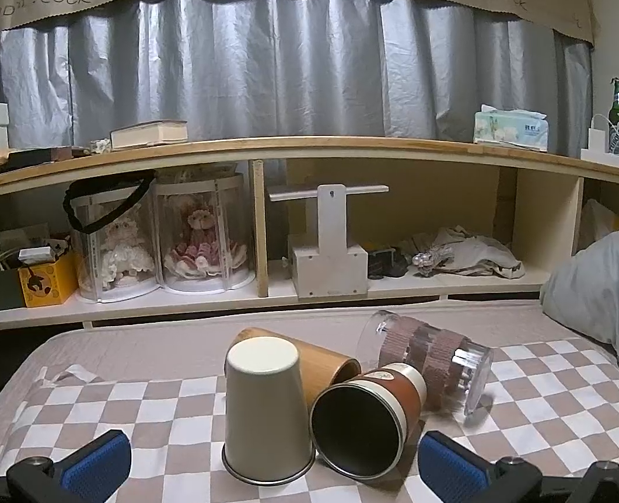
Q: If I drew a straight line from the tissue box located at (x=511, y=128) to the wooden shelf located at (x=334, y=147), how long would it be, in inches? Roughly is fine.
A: 19 inches.
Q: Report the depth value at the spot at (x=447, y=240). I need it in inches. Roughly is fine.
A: 37 inches.
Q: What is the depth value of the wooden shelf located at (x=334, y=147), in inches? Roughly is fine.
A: 29 inches.
